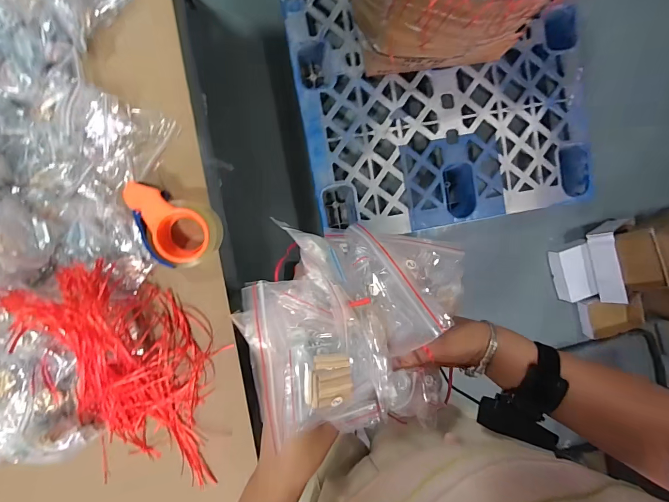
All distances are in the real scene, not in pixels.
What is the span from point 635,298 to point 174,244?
5.394ft

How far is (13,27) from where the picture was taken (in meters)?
0.479

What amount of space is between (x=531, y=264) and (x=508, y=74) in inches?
27.68

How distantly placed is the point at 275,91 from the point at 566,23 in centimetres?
100.5

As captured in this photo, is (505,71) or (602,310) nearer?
(505,71)

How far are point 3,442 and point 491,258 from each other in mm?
1428

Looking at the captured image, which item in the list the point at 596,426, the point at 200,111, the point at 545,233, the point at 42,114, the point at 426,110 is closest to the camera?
the point at 596,426

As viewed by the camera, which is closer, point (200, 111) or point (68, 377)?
point (68, 377)

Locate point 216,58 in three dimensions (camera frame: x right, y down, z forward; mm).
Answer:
(-411, -668, 1197)

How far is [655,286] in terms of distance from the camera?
50.12 inches

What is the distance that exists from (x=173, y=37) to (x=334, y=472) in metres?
0.700

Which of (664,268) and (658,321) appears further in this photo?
(658,321)

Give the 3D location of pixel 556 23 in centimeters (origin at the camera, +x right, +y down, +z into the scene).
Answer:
(73.2, -74.8, 113.5)

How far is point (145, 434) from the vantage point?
60.7 cm

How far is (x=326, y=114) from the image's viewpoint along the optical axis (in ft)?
3.735

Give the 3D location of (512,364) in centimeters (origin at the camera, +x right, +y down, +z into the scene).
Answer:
(17.8, 11.3, 34.5)

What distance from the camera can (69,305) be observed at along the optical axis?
48.6 centimetres

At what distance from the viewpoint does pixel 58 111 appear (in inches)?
19.87

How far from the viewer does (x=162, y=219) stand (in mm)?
518

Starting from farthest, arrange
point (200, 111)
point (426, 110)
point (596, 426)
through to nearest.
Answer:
point (426, 110), point (200, 111), point (596, 426)

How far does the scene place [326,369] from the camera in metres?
0.278

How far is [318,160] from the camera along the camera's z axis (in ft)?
3.715

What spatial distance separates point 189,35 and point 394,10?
2.217 feet
